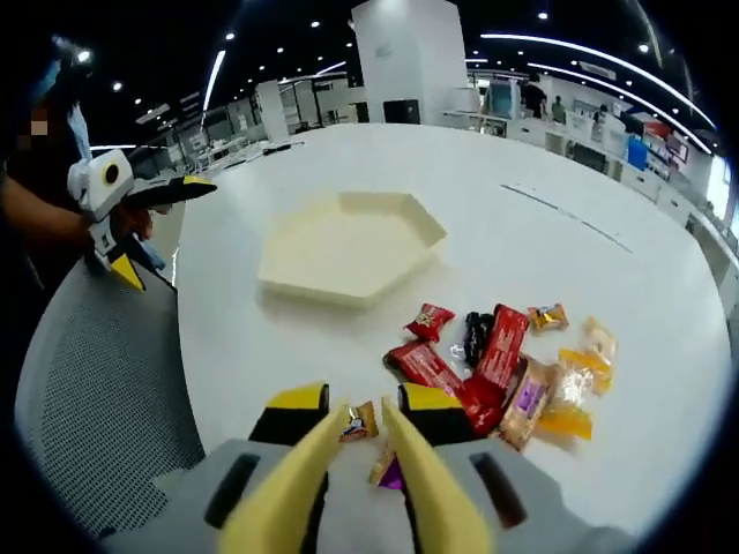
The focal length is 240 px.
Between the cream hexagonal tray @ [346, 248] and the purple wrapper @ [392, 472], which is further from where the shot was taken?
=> cream hexagonal tray
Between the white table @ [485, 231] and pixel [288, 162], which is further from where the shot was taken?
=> pixel [288, 162]
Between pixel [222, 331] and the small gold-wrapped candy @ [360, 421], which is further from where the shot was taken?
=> pixel [222, 331]
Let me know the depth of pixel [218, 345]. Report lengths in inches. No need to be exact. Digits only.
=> 8
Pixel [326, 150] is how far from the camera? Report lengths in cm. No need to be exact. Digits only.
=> 79
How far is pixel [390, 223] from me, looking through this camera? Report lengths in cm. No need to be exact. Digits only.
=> 32
